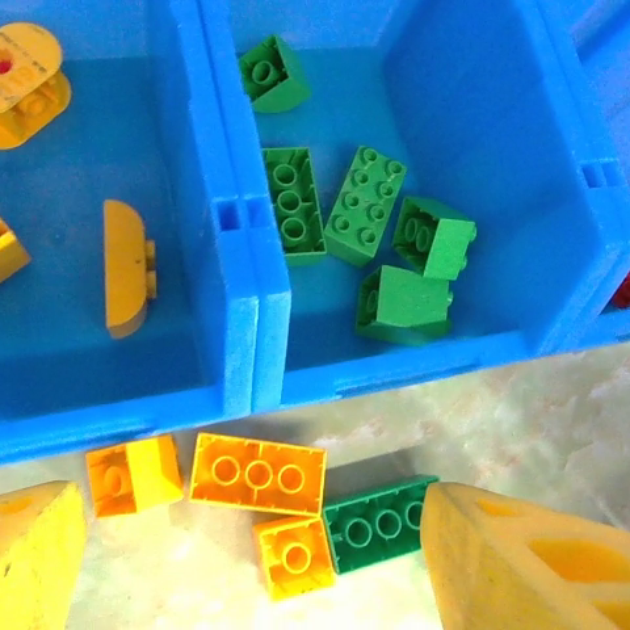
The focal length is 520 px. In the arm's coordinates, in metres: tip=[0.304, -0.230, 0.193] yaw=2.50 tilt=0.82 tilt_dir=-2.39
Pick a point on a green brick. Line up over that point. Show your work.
Green brick: pixel (378, 524)
Where the gripper would land: (191, 471)
Offset right in the picture ≈ 0.095 m
Offset up in the picture ≈ -0.025 m
Picture right, in the arm's axes = (cos(yaw), sin(yaw)) = (cos(2.50), sin(2.50)) = (-0.801, 0.598)
Picture up, in the arm's axes = (-sin(yaw), cos(yaw)) = (-0.598, -0.801)
Move = offset right × picture right + offset up × picture up = 0.095 × (-0.801, 0.598) + (-0.025) × (-0.598, -0.801) = (-0.061, 0.077) m
New position = tip + move = (0.304, -0.230) + (-0.061, 0.077) = (0.243, -0.153) m
Distance to move = √((-0.061)² + 0.077²) = 0.098 m
Already lined up (within 0.02 m)? 0.098 ≥ 0.02, so no
